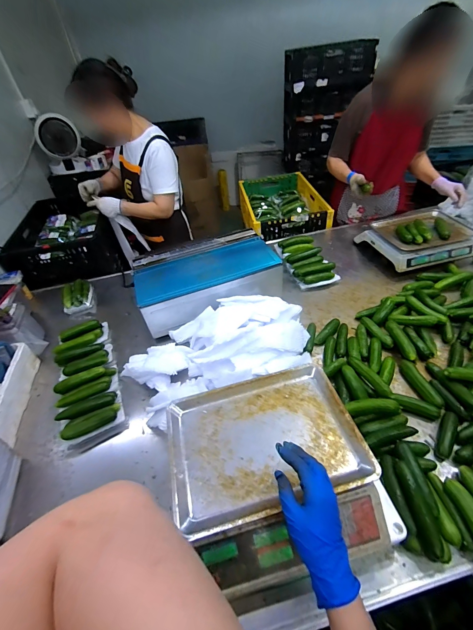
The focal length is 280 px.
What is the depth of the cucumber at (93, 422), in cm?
74.5
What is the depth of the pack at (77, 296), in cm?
116.0
